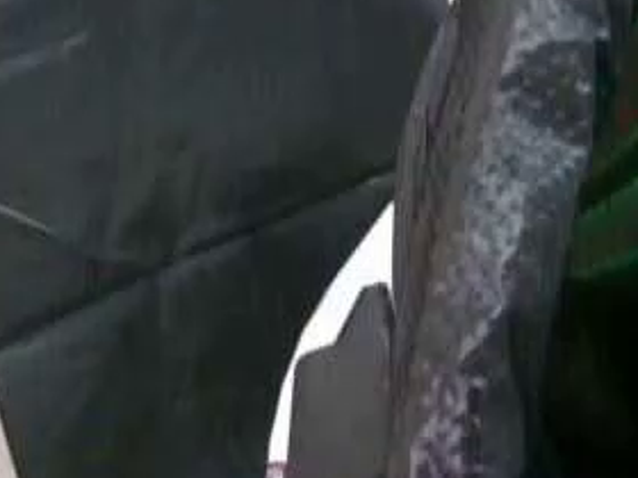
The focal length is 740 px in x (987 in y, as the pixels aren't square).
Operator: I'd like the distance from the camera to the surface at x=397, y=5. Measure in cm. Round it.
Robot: Roughly 45 centimetres
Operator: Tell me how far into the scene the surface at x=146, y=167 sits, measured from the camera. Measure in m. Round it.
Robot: Roughly 0.39 metres
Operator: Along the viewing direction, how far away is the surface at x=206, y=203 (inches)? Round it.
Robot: Roughly 16 inches
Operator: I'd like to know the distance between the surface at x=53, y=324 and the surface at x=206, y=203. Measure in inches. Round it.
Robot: Roughly 4 inches
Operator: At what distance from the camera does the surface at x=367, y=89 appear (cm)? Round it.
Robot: Roughly 44 centimetres
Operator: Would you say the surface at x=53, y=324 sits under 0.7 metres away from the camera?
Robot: Yes
